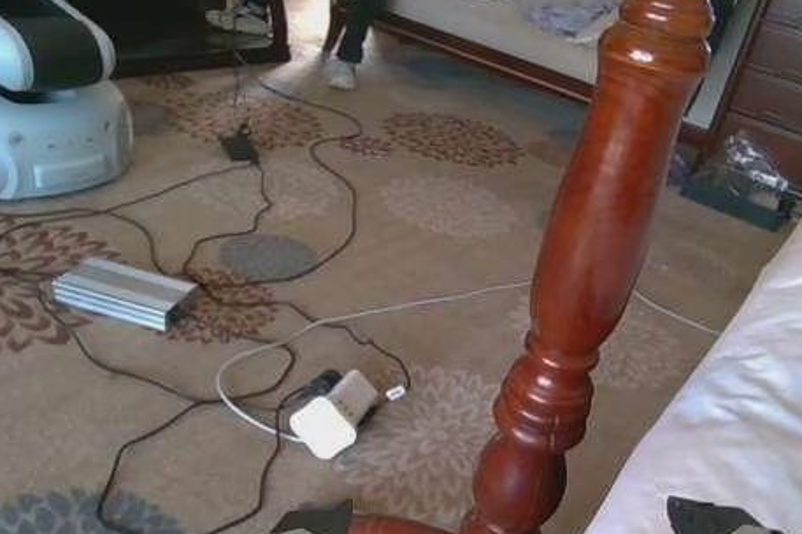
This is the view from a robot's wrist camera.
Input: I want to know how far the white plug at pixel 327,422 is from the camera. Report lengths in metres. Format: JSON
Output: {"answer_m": 1.217}
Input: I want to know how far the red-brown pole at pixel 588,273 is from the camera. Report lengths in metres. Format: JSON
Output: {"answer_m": 0.635}
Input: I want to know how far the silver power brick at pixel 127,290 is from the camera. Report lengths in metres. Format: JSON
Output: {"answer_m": 1.458}
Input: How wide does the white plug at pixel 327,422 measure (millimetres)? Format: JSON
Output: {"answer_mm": 99}
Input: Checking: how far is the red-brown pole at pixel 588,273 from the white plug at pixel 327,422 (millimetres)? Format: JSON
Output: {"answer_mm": 714}
